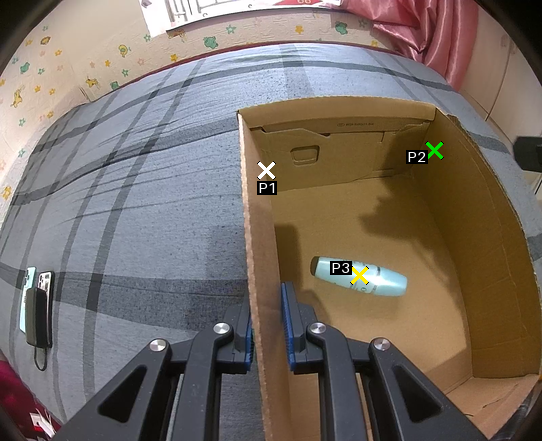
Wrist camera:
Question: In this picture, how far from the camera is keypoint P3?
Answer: about 161 mm

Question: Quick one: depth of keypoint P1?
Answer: about 213 mm

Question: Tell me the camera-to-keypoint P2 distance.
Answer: about 167 mm

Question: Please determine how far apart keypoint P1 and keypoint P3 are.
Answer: about 139 mm

